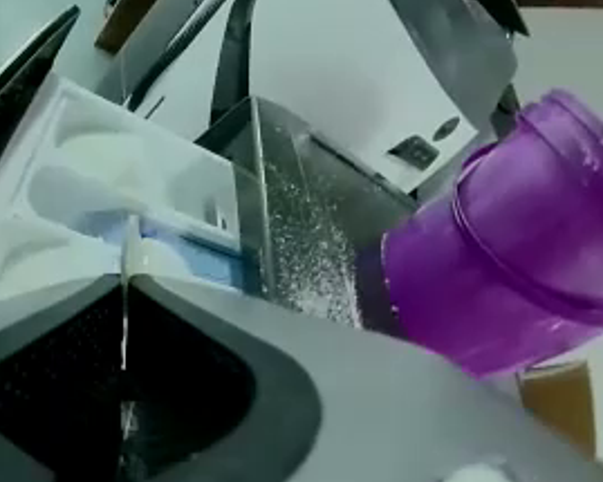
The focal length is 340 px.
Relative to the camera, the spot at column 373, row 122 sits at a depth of 0.487 meters.
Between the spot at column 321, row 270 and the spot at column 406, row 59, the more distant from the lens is the spot at column 406, row 59.
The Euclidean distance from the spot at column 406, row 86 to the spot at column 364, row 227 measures 0.275 meters.
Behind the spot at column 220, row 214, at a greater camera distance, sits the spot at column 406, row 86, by 0.202 meters.
